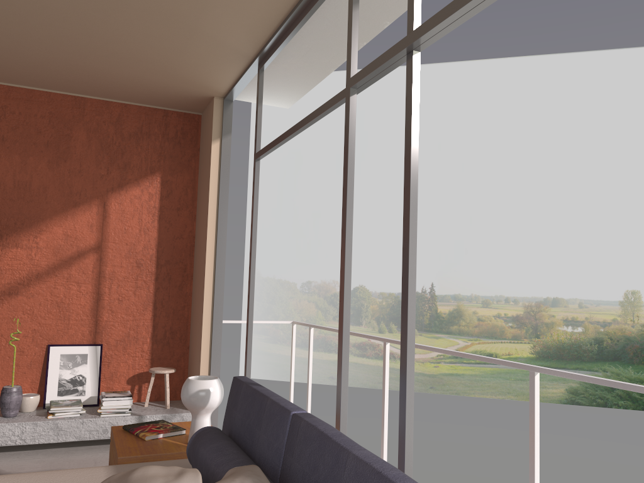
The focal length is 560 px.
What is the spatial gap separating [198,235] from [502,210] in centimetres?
1716

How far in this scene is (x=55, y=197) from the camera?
202 inches

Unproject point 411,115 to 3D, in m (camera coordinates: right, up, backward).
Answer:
(0.36, 0.50, -2.23)

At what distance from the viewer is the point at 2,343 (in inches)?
193

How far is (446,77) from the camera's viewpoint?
2169 cm

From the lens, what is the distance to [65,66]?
181 inches

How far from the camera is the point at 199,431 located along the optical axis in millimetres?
2539

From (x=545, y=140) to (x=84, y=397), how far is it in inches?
759

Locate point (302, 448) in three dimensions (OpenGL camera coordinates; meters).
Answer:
(-0.06, -0.68, -1.84)

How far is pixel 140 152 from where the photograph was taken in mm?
5468

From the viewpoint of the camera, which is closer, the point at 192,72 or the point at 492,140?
the point at 192,72

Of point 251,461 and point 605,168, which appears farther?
point 605,168

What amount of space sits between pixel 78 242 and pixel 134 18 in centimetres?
233

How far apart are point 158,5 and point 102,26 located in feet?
1.90

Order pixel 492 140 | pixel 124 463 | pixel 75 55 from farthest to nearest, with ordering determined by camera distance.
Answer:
1. pixel 492 140
2. pixel 75 55
3. pixel 124 463

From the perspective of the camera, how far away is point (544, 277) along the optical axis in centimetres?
2005

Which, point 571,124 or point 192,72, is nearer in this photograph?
point 192,72

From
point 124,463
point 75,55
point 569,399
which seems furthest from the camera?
point 569,399

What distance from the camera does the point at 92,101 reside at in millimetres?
5319

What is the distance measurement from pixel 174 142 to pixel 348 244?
3.52 metres

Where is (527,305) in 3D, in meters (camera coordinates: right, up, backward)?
(7.43, -2.30, -20.11)

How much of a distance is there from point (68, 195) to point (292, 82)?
2.34 m

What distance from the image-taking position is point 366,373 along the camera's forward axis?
2151 cm
